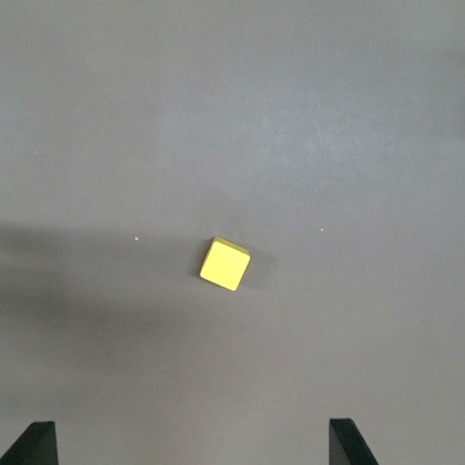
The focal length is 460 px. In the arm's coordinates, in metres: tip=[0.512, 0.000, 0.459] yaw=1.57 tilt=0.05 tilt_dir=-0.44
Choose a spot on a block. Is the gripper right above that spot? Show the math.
Block: at (226, 264)
Going straight down, the gripper lands at: (218, 255)
Error right in the image ≈ 0.010 m
Error up in the image ≈ -0.011 m
Image right, in the arm's axes = (cos(yaw), sin(yaw)) = (cos(1.57), sin(1.57)) = (0.001, 1.000)
Image up, in the arm's axes = (-sin(yaw), cos(yaw)) = (-1.000, 0.001)
Move = error right × image right + error up × image up = 0.010 × (0.001, 1.000) + (-0.011) × (-1.000, 0.001) = (0.011, 0.010) m
New position = tip + move = (0.512, 0.000) + (0.011, 0.010) = (0.523, 0.010) m
Distance to move = √(0.011² + 0.010²) = 0.015 m
Lined up (within 0.02 m)? 0.015 < 0.02, so yes
